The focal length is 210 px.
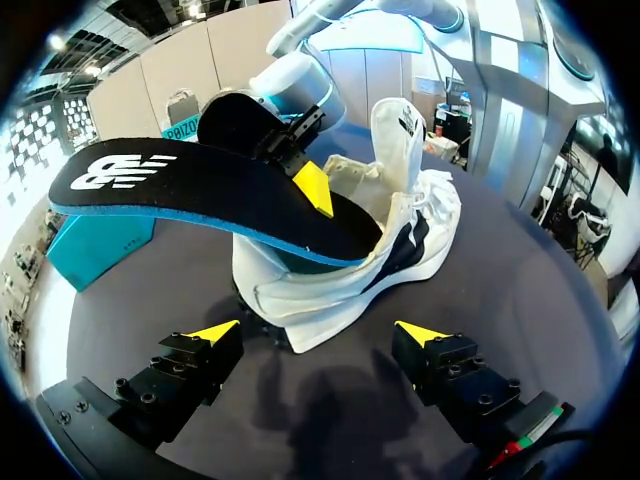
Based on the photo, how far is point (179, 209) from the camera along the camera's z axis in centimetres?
6.5

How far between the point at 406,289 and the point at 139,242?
463 mm

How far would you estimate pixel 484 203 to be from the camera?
0.29 m

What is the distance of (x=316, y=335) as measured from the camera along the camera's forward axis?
0.554 ft

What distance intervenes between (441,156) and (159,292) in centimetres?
242.3

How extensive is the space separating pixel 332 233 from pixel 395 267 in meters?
0.08

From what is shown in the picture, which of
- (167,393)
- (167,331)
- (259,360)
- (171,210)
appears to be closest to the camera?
(167,393)

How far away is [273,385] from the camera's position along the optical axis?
0.508 feet

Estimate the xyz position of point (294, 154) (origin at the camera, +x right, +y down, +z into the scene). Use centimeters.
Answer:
(-2.0, -7.6, 16.7)

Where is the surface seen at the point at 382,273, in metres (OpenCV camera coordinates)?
(0.053, 0.024, 0.169)

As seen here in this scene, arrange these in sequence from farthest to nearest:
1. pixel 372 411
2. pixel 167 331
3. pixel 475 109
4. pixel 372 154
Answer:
pixel 475 109 → pixel 372 154 → pixel 167 331 → pixel 372 411

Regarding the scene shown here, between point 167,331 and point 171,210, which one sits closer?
point 171,210

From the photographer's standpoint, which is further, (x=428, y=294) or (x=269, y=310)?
(x=428, y=294)

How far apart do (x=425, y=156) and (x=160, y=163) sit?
19.65 inches

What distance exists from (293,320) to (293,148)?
143 mm

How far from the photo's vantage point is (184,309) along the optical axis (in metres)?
0.22

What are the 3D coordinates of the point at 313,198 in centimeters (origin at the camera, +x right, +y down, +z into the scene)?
(-0.3, -3.2, 14.3)

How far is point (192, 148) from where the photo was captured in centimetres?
9.3

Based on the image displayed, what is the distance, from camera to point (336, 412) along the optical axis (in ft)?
0.44

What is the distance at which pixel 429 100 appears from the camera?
2.04m

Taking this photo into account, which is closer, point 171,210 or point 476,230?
point 171,210

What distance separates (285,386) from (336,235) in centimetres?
13.7

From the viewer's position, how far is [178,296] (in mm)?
230
